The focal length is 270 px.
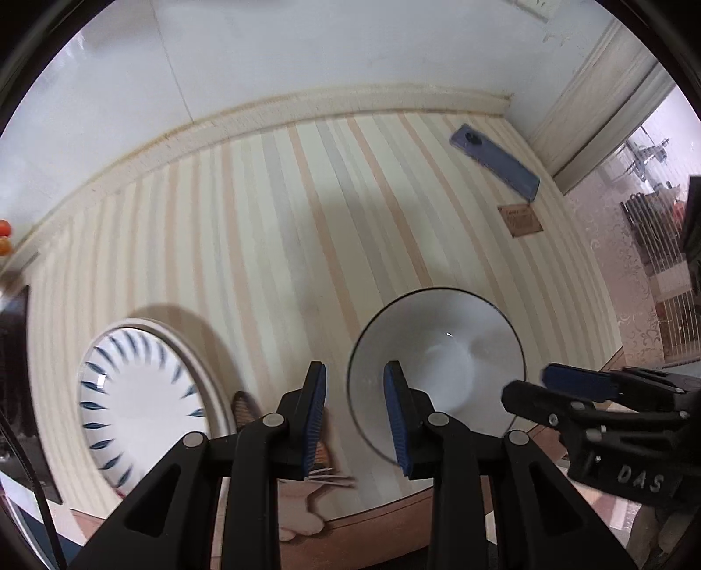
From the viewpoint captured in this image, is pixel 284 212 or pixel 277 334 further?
pixel 284 212

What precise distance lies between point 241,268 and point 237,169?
0.441 ft

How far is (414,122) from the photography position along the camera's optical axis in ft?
1.081

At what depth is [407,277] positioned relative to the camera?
0.867 ft

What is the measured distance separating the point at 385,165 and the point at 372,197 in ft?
0.184

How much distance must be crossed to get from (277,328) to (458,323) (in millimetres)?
159

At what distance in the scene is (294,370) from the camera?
0.232 m

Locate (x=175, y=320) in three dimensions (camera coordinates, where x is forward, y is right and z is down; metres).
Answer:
(0.231, -0.180, 0.022)

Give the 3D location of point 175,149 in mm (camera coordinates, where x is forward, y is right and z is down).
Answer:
(263, -239, -200)

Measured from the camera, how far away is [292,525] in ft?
0.619

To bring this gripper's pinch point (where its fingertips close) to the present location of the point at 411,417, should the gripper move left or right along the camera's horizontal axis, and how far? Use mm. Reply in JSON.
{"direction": "right", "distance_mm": 19}

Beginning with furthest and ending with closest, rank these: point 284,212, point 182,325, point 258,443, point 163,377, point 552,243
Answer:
1. point 552,243
2. point 284,212
3. point 182,325
4. point 163,377
5. point 258,443

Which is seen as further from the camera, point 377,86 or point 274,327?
point 377,86

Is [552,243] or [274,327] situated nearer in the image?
[274,327]

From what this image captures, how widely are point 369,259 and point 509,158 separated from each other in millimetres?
299

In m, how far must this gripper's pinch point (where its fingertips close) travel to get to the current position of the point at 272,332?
0.131

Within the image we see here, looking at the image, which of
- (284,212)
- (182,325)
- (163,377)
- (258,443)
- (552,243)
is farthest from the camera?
(552,243)

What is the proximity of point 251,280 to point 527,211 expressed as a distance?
1.201 ft

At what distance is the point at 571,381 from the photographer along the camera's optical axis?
121mm

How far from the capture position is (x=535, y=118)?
333 millimetres

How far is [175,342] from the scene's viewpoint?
18.8 centimetres

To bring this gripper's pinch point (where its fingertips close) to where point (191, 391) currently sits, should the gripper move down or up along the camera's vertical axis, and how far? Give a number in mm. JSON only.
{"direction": "down", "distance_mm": 44}

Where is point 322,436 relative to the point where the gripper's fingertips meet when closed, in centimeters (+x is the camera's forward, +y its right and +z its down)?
(8.8, -2.7, 8.9)

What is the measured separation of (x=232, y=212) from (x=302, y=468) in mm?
274

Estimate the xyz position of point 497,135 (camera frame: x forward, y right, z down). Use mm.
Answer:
(350, 249, -279)

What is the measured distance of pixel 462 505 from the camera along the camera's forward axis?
0.044 metres

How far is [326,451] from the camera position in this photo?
0.215 metres
